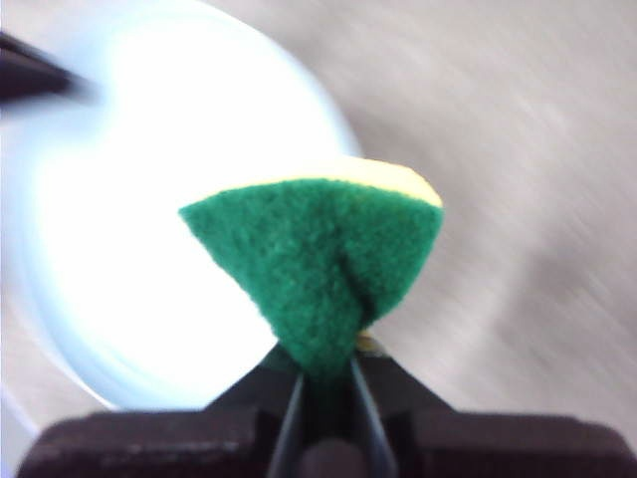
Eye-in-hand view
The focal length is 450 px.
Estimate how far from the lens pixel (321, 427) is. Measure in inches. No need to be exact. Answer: Somewhere near 4 in.
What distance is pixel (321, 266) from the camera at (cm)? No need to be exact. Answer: Roughly 10 cm.
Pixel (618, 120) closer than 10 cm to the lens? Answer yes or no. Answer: no
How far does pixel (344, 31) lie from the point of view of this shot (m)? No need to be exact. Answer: Pixel (344, 31) sits about 0.39 m away.
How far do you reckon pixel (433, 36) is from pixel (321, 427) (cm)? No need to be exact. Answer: My estimate is 34 cm.
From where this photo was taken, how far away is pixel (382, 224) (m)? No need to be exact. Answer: Roughly 0.10 m from the viewpoint.
